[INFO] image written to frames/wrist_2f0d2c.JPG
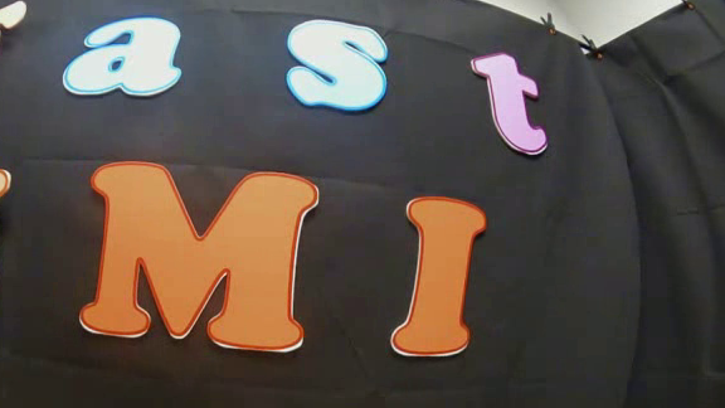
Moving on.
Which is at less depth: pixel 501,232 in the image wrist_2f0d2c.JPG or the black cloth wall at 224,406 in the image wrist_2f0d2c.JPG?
Going with the black cloth wall at 224,406 in the image wrist_2f0d2c.JPG.
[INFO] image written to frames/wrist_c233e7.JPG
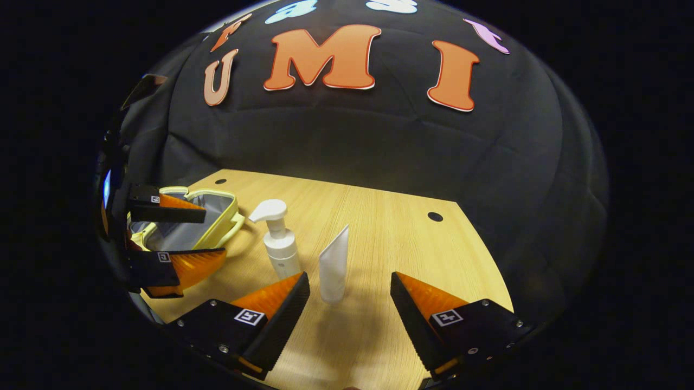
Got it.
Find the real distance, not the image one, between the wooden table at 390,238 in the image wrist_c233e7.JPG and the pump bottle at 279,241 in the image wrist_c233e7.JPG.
Just about 27.6 cm.
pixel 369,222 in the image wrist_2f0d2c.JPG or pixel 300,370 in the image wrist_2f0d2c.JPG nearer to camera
That would be pixel 300,370 in the image wrist_2f0d2c.JPG.
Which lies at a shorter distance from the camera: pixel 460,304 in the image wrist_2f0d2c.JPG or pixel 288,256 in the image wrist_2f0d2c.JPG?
pixel 288,256 in the image wrist_2f0d2c.JPG
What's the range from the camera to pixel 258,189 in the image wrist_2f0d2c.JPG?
About 60.9 cm.
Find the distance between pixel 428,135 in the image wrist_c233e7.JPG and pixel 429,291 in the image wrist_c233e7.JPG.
Best guess: 49.7 cm.
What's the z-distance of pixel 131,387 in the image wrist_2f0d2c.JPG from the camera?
48.0 cm, roughly.
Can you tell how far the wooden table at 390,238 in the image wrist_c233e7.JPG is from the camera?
It's about 39.7 cm away.
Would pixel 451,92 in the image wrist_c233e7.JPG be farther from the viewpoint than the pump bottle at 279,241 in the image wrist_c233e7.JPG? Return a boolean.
true
